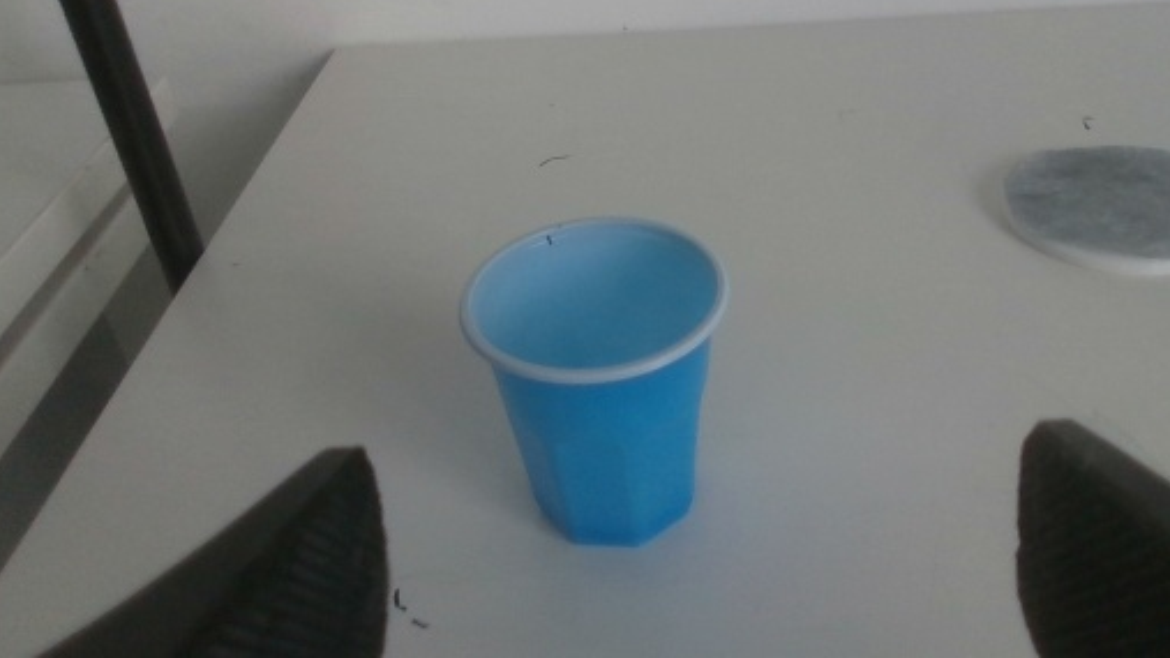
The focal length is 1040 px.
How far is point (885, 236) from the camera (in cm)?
44.1
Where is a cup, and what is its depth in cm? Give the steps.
Location: (596, 301)
Opposite edges: (554, 526), (608, 221)
Size in pixels = √((608 - 554)² + (526 - 221)²) = 310 px
Real size ≈ 9.3 cm
Depth = focal length · real size / size in pixels = 1040 · 9.3 / 310 = 31.2 cm
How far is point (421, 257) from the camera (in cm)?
44.9
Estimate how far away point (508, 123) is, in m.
0.55
